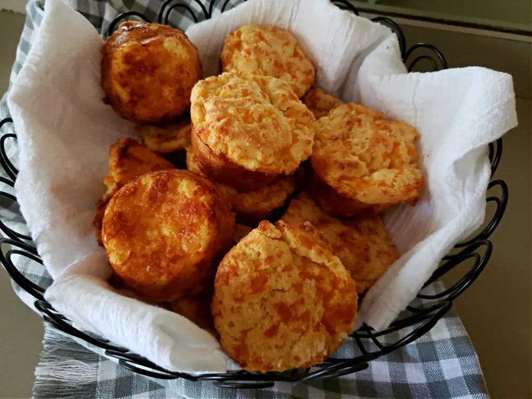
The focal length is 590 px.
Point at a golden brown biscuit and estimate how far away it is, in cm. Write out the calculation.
Position in the image: (282, 298)
Endpoints: (267, 371), (298, 225)
Apparent span = √((298 − 267)² + (371 − 225)²) = 149 px
True span ≈ 7.3 cm
Depth = focal length × true span / apparent span = 590 × 7.3 / 149 = 28.9 cm
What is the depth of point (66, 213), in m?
0.32
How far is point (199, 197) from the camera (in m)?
0.30
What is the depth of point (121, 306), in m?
0.27
